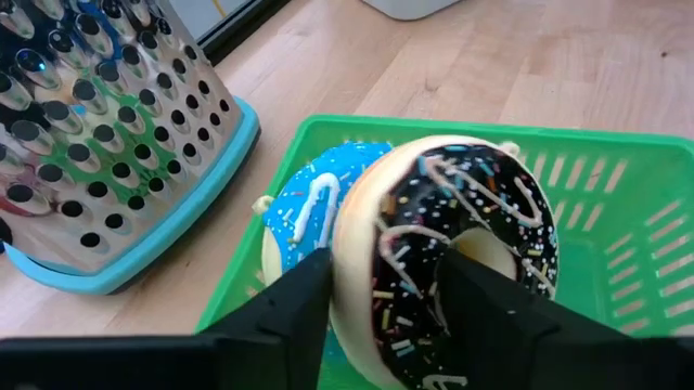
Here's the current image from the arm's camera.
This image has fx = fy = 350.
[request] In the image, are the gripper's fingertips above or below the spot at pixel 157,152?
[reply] Below
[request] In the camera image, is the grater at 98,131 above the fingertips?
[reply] Yes
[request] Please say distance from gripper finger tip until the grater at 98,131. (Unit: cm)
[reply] Roughly 13.2 cm
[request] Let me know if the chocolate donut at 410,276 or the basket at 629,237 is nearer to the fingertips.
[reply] The chocolate donut
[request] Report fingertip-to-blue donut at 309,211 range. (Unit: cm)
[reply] Roughly 2.9 cm
